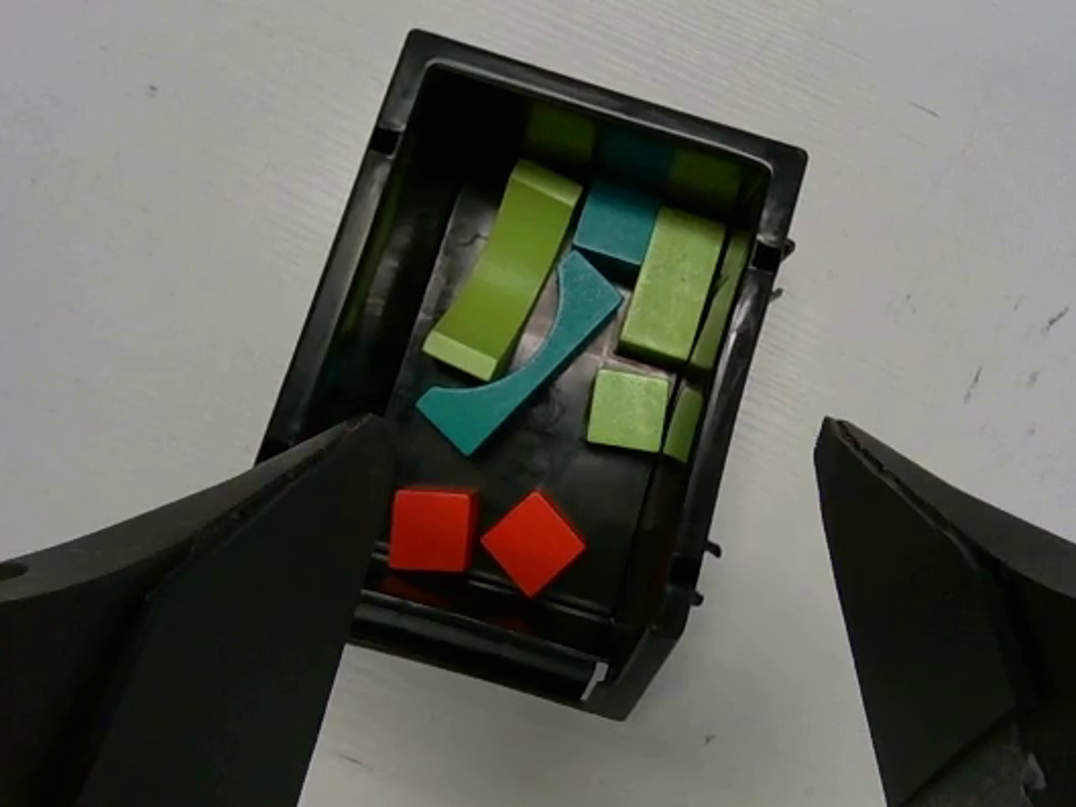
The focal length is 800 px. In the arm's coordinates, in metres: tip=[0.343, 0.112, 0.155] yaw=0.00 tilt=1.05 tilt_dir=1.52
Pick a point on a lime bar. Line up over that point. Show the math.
Lime bar: pixel (474, 338)
Going straight down, the gripper lands at: (586, 457)
Offset right in the picture ≈ -0.038 m
Offset up in the picture ≈ 0.038 m
Picture right, in the arm's axes = (cos(yaw), sin(yaw)) = (cos(0.00), sin(0.00)) = (1.000, 0.000)
Picture up, in the arm's axes = (-sin(yaw), cos(yaw)) = (0.000, 1.000)
Move = offset right · picture right + offset up · picture up = -0.038 · (1.000, 0.000) + 0.038 · (0.000, 1.000) = (-0.038, 0.038) m
Target = tip + move = (0.343, 0.112) + (-0.038, 0.038) = (0.305, 0.150) m
Distance to move = √((-0.038)² + 0.038²) = 0.054 m
Lined up before moving (within 0.02 m)? 0.054 ≥ 0.02, so no
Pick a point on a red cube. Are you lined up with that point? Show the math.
Red cube: pixel (434, 521)
Going straight down, the gripper lands at: (586, 457)
Offset right in the picture ≈ -0.049 m
Offset up in the picture ≈ -0.022 m
Picture right, in the arm's axes = (cos(yaw), sin(yaw)) = (cos(0.00), sin(0.00)) = (1.000, 0.000)
Picture up, in the arm's axes = (-sin(yaw), cos(yaw)) = (0.000, 1.000)
Move = offset right · picture right + offset up · picture up = -0.049 · (1.000, 0.000) + (-0.022) · (0.000, 1.000) = (-0.049, -0.022) m
Target = tip + move = (0.343, 0.112) + (-0.049, -0.022) = (0.294, 0.090) m
Distance to move = √((-0.049)² + (-0.022)²) = 0.054 m
Lined up (within 0.02 m)? 0.054 ≥ 0.02, so no
